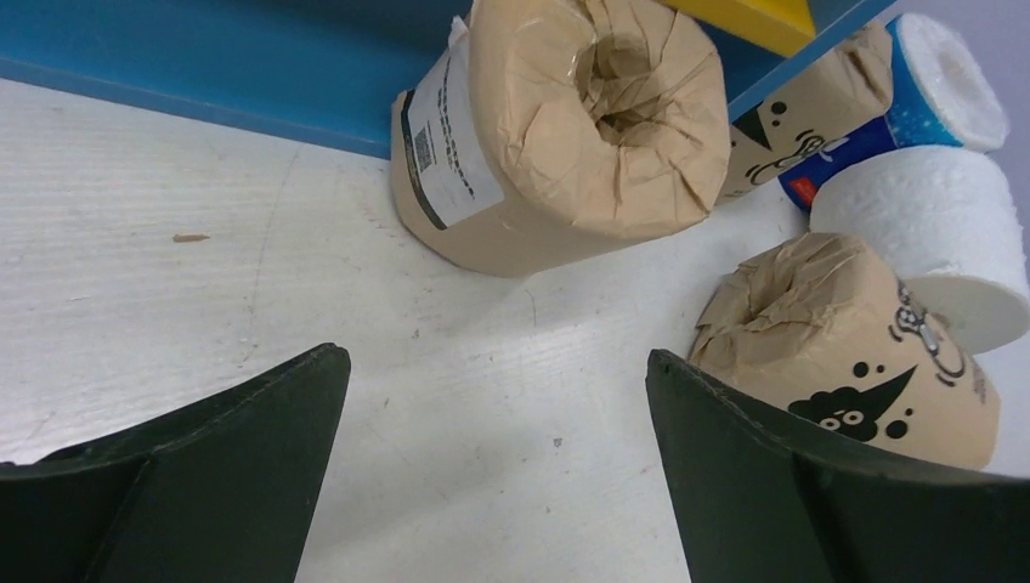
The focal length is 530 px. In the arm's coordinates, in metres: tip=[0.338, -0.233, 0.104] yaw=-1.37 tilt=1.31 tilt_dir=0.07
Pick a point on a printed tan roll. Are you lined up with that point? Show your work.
Printed tan roll: at (820, 337)
Spot straight below the gripper: (402, 411)
Offset right in the picture ≈ 0.162 m
Offset up in the picture ≈ 0.032 m
Picture right, in the arm's axes = (cos(yaw), sin(yaw)) = (cos(-1.37), sin(-1.37)) = (0.199, -0.980)
Picture up, in the arm's axes = (-sin(yaw), cos(yaw)) = (0.980, 0.199)
Move = offset right × picture right + offset up × picture up = 0.162 × (0.199, -0.980) + 0.032 × (0.980, 0.199) = (0.064, -0.152) m
Goal = tip + move = (0.338, -0.233) + (0.064, -0.152) = (0.402, -0.385) m
Distance to move = √(0.064² + (-0.152)²) = 0.165 m
Lined up (within 0.02 m)? 0.165 ≥ 0.02, so no
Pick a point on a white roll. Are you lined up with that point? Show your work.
White roll: at (921, 199)
Spot straight below the gripper: (402, 411)
Offset right in the picture ≈ 0.281 m
Offset up in the picture ≈ 0.137 m
Picture right, in the arm's axes = (cos(yaw), sin(yaw)) = (cos(-1.37), sin(-1.37)) = (0.199, -0.980)
Picture up, in the arm's axes = (-sin(yaw), cos(yaw)) = (0.980, 0.199)
Move = offset right × picture right + offset up × picture up = 0.281 × (0.199, -0.980) + 0.137 × (0.980, 0.199) = (0.190, -0.248) m
Goal = tip + move = (0.338, -0.233) + (0.190, -0.248) = (0.528, -0.481) m
Distance to move = √(0.190² + (-0.248)²) = 0.312 m
Lined up (within 0.02 m)? 0.312 ≥ 0.02, so no
